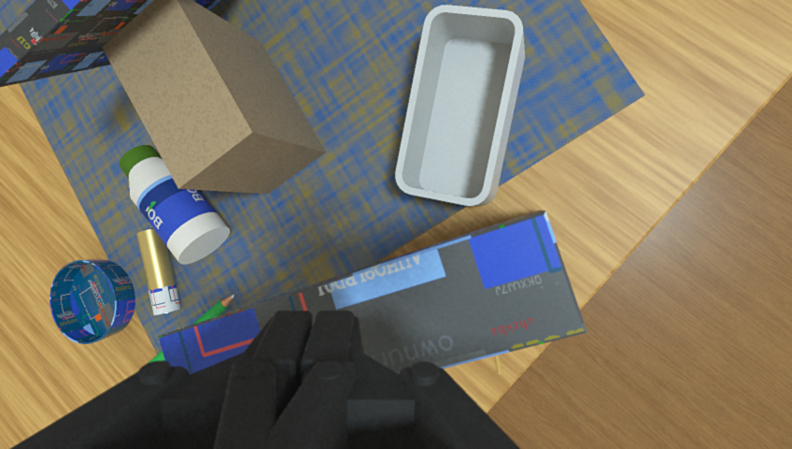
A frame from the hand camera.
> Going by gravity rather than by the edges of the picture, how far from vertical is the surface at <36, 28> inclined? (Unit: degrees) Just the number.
64
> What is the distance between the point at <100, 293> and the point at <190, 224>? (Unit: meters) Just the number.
0.143
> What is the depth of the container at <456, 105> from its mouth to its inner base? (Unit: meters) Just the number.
0.048
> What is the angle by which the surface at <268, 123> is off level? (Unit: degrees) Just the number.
90
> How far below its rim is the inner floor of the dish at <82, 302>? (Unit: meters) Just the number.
0.018
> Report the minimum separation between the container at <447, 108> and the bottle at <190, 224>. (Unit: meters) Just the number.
0.151
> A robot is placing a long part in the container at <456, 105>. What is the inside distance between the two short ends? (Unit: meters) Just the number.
0.109
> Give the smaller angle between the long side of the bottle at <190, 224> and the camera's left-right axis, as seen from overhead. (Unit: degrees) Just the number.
48
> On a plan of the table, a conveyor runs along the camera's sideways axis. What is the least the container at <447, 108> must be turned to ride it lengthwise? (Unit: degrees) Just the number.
79
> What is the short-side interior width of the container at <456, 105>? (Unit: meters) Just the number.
0.052
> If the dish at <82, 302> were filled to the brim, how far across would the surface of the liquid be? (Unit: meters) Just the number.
0.069
